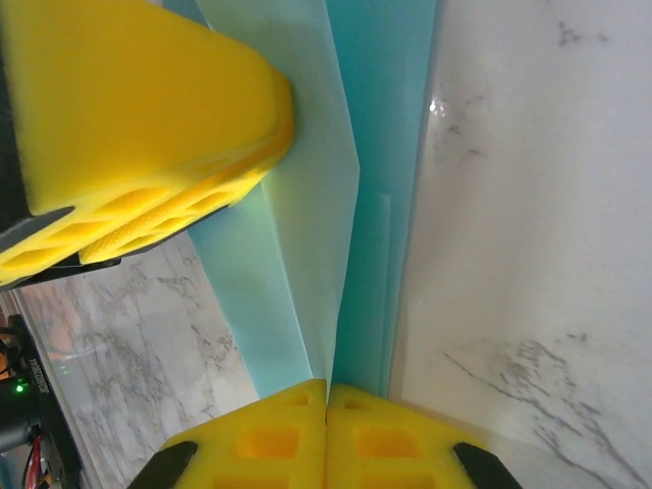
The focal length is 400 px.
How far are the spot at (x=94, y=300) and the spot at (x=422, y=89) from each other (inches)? 9 in.
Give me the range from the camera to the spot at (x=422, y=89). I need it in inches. 3 in.
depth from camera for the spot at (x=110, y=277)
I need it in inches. 8 in.
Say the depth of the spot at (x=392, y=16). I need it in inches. 3 in.
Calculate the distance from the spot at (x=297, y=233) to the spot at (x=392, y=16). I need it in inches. 2 in.
